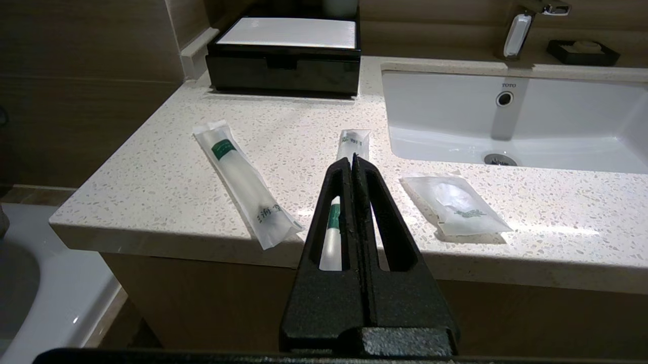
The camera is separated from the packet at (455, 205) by 0.28 m.
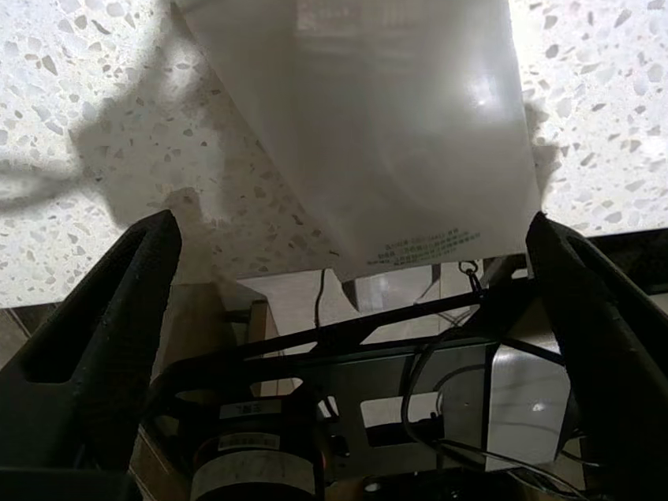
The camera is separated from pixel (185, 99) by 0.13 m.
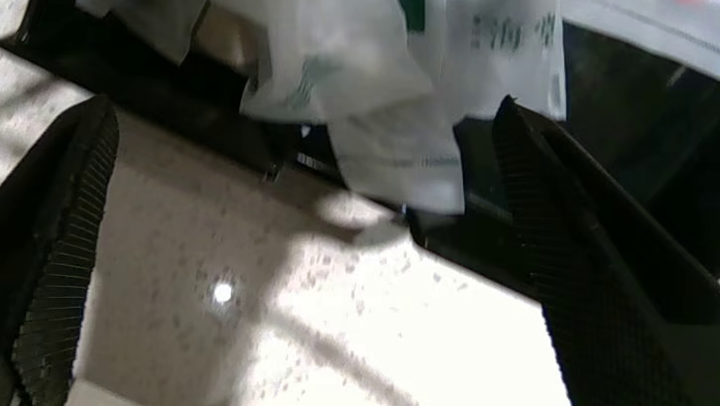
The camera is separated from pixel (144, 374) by 0.26 m.
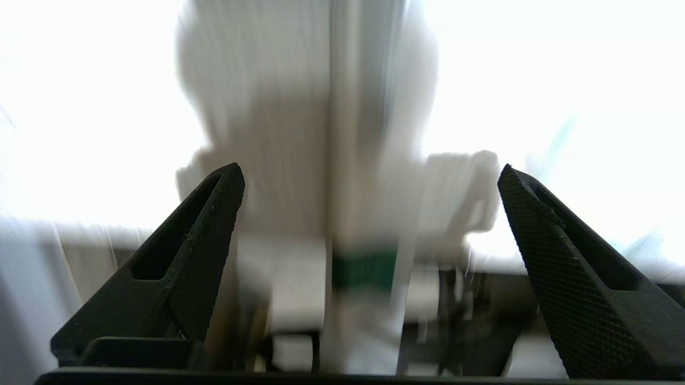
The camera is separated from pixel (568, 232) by 0.09 m.
